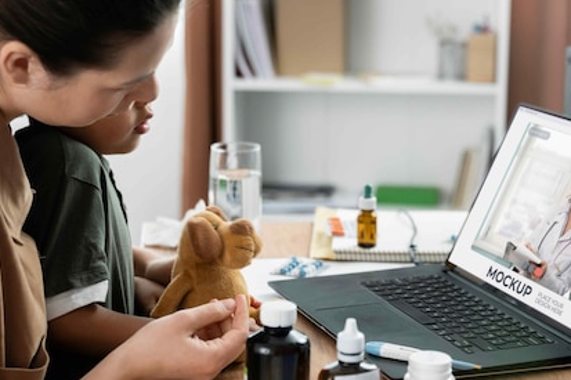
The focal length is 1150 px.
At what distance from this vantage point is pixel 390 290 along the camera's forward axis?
1.57m

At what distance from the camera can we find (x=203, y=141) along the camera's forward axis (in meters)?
3.34

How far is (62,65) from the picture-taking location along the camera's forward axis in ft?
3.65

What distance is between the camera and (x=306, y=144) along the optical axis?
354 cm

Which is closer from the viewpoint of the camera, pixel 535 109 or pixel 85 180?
pixel 85 180

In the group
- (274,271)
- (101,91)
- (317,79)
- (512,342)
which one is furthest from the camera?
(317,79)

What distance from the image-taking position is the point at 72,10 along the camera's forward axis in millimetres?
1076

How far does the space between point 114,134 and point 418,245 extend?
624 millimetres

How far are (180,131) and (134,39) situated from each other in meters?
2.32

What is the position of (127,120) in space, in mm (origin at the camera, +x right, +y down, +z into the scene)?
(-194, -85, 1414)

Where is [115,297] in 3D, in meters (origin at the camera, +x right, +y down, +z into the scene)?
(-0.21, 0.14, 1.46)

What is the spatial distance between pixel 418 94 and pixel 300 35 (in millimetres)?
426

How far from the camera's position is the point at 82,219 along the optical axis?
1.33m

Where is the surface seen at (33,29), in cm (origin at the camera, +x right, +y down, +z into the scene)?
(-24, -15, 108)

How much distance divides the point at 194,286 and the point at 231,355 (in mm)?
139

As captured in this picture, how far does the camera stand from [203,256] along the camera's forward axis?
1.38 meters

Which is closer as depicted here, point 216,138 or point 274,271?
point 274,271

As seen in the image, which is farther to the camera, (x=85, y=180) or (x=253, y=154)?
(x=253, y=154)

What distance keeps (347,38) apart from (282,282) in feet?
6.24

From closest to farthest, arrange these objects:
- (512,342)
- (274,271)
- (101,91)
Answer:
(101,91)
(512,342)
(274,271)

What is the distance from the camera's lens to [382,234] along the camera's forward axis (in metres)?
1.92

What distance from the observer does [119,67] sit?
113 cm

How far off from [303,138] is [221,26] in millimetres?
471
